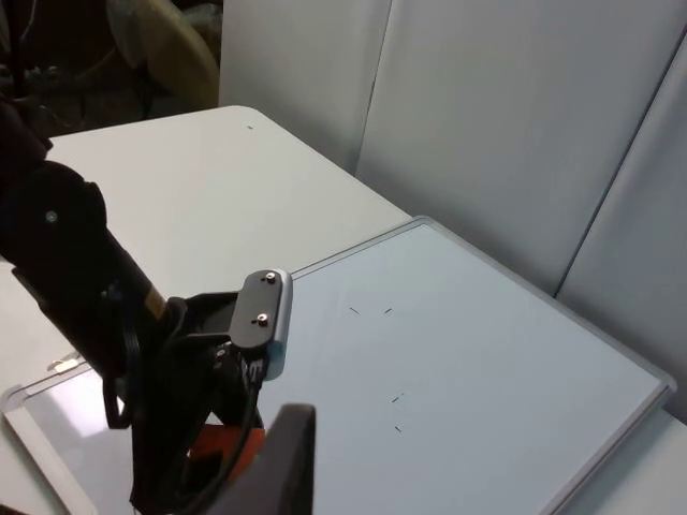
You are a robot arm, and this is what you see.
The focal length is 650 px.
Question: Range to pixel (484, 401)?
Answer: Around 67.4 cm

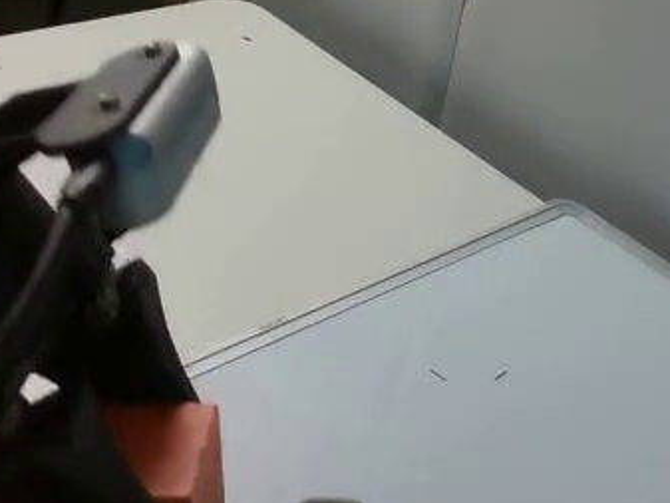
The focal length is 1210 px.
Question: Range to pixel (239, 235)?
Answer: Around 85.5 cm

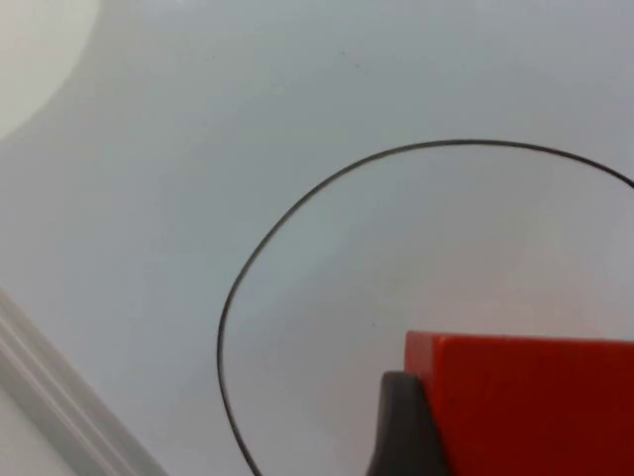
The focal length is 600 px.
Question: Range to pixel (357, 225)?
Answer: Around 16.5 cm

